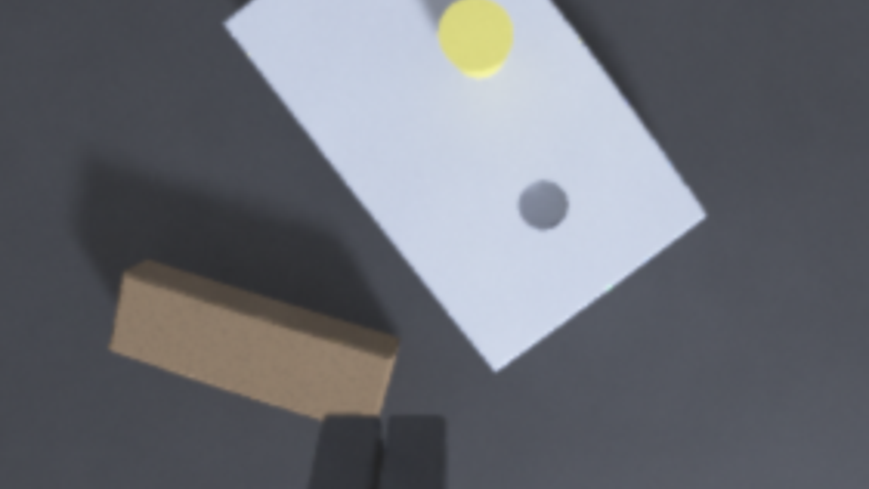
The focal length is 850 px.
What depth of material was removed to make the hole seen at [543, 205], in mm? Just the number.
5
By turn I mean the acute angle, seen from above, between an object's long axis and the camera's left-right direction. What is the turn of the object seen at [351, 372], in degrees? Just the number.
16
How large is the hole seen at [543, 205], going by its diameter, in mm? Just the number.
10
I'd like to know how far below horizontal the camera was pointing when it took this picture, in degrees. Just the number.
80
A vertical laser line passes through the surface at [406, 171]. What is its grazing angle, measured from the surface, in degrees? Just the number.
90
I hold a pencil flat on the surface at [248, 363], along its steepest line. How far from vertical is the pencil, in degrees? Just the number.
90
